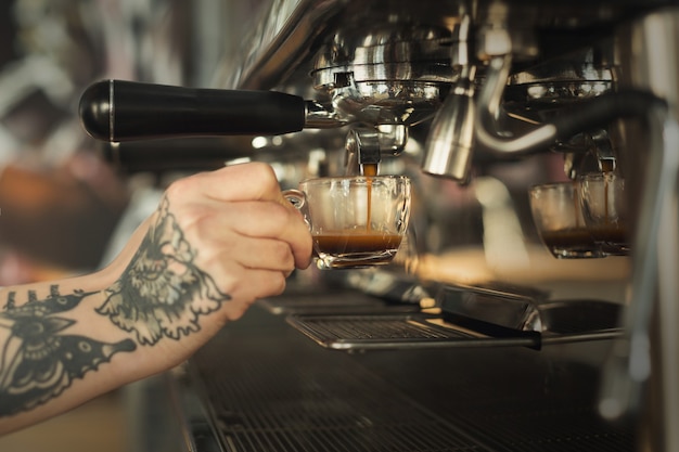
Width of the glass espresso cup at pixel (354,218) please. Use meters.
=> Approximately 0.060 m.
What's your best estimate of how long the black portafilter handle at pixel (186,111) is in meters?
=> About 0.124 m, I think.
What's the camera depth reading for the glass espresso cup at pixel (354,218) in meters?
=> 0.684 m or so.
